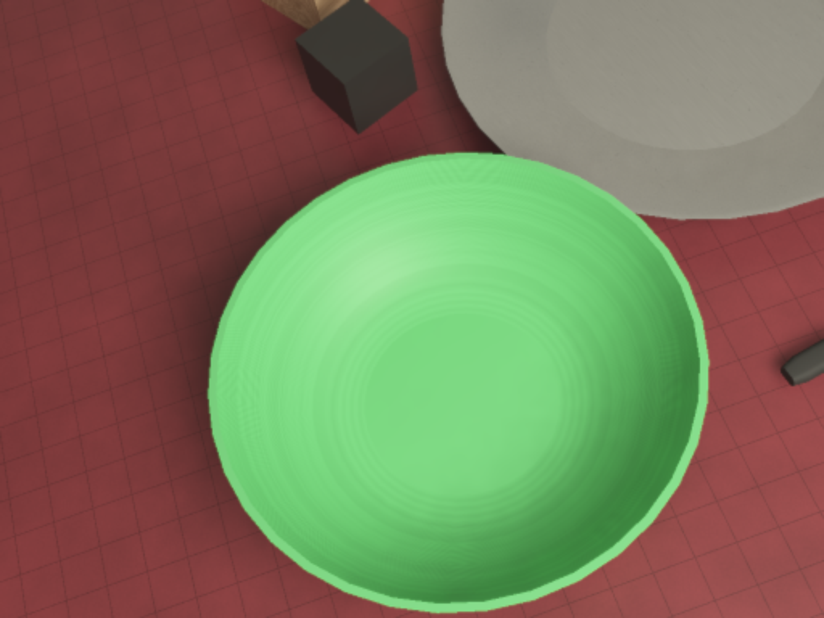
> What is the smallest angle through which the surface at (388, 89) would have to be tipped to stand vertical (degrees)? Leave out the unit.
0
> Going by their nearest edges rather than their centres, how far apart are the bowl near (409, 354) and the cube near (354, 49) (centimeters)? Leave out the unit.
6
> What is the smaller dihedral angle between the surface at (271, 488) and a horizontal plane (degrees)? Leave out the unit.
55
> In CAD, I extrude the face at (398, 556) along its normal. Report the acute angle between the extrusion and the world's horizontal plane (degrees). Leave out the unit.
47
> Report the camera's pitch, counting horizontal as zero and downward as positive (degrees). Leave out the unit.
62
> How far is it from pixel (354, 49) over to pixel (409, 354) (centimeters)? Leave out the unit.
14
